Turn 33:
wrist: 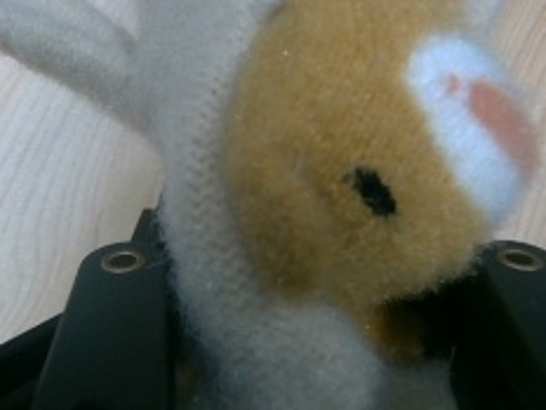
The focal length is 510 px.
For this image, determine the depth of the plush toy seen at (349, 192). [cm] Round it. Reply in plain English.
The plush toy seen at (349, 192) sits about 7 centimetres away.
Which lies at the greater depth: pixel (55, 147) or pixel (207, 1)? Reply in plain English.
Pixel (55, 147) is more distant.
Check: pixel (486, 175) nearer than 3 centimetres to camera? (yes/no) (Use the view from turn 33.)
no
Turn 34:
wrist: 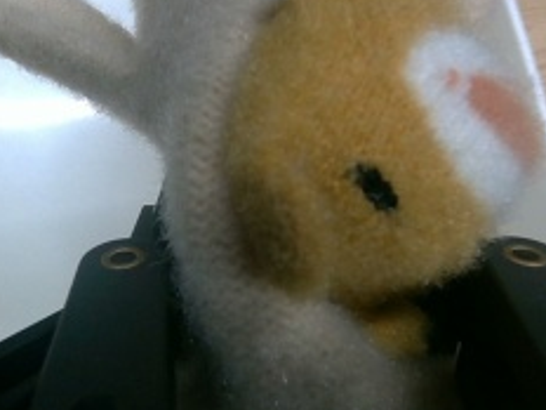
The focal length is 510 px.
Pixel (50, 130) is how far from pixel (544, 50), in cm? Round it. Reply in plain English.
The distance is about 25 centimetres.
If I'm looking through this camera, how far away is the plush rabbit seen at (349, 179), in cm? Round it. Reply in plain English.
Approximately 7 centimetres.
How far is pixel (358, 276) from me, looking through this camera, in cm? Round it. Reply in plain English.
The camera is 7 centimetres from pixel (358, 276).
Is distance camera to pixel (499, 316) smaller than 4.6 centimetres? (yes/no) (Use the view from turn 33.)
no
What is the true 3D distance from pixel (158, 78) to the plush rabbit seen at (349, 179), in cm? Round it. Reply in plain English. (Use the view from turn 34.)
I'd say 4 centimetres.
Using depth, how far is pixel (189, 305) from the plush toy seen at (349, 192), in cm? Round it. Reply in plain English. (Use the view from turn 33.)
Best guess: 3 centimetres.
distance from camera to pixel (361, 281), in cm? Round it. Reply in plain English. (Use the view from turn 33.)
The depth is 7 centimetres.
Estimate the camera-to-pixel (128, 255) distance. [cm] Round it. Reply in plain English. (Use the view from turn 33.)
Roughly 8 centimetres.
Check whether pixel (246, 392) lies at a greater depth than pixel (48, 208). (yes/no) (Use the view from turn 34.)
no
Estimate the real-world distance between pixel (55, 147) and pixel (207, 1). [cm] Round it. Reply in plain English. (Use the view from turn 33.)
Best guess: 13 centimetres.
